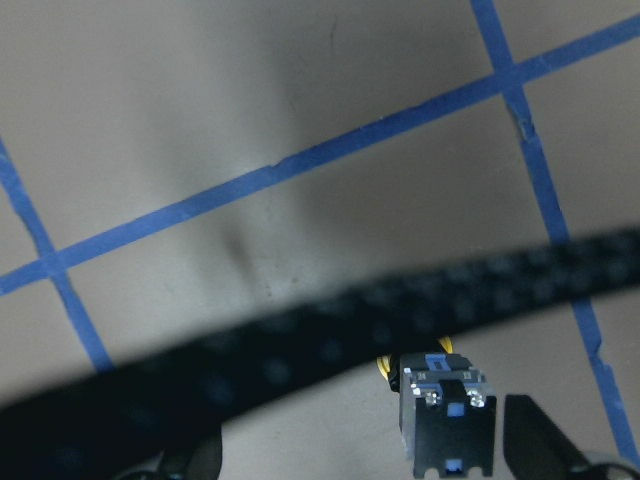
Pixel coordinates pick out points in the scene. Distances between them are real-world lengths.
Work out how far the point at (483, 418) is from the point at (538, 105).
approximately 5.8 inches
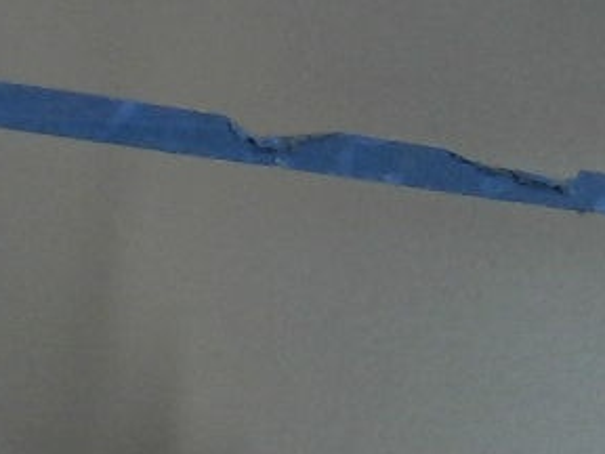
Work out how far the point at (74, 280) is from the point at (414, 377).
approximately 3.1 inches
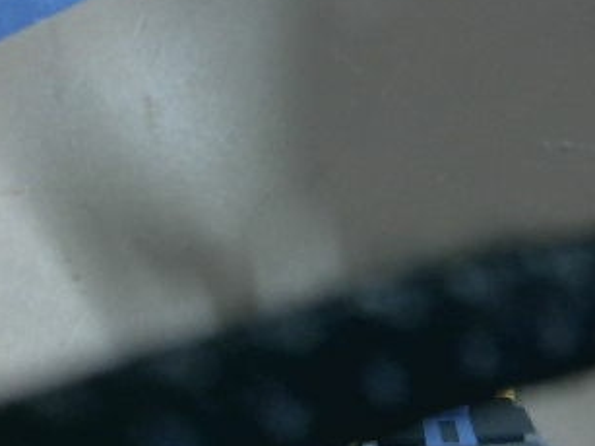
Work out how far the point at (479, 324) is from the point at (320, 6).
approximately 2.9 inches
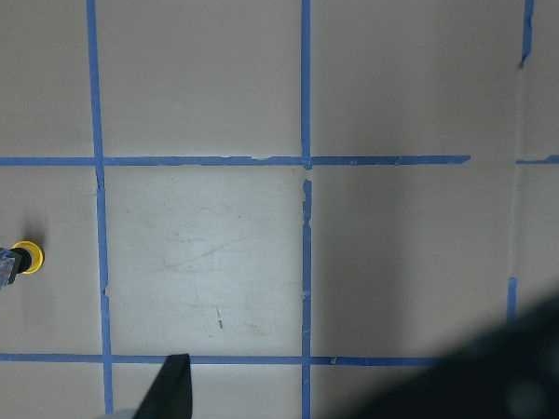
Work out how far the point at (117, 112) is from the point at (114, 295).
approximately 8.6 inches
